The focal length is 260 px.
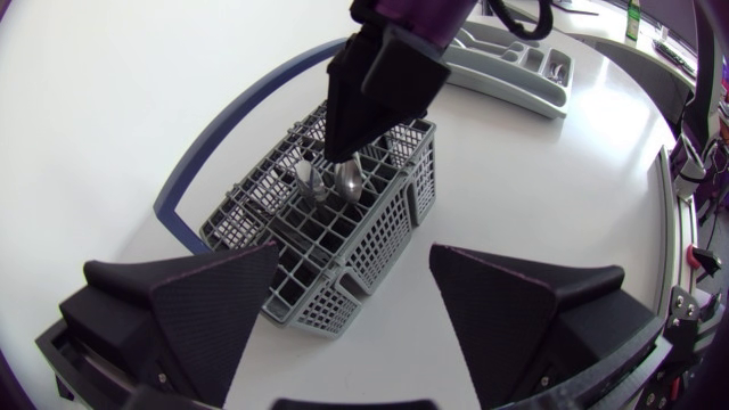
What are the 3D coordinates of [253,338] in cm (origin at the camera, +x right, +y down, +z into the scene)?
(-12.3, 18.8, 26.0)

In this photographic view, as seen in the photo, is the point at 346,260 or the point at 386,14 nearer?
the point at 386,14

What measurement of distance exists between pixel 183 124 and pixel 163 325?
610 mm

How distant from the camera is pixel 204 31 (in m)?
0.440

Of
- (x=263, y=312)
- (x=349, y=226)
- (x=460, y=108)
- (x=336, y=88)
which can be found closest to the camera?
(x=336, y=88)

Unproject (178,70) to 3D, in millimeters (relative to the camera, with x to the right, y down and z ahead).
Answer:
(-392, -258, 436)

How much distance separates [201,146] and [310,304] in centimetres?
13.4

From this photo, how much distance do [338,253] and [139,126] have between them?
54.7 centimetres

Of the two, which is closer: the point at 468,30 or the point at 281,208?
the point at 281,208

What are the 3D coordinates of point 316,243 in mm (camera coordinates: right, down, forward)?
(-27, 42, 183)

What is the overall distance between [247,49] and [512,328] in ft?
2.278

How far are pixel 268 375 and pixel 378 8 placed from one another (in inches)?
13.61

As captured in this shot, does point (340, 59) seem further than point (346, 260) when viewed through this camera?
No

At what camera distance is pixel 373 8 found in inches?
4.00

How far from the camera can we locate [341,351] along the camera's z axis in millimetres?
232

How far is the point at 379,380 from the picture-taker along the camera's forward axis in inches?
7.98

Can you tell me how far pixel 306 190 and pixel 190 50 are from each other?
1.680 feet

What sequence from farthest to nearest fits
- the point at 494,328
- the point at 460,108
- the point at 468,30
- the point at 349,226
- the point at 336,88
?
the point at 468,30, the point at 460,108, the point at 349,226, the point at 336,88, the point at 494,328

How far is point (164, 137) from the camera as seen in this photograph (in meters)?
0.471

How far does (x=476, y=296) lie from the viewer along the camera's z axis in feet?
0.241

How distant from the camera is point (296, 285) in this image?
0.562 ft

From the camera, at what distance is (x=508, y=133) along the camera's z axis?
349 mm

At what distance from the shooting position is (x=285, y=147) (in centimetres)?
27.5
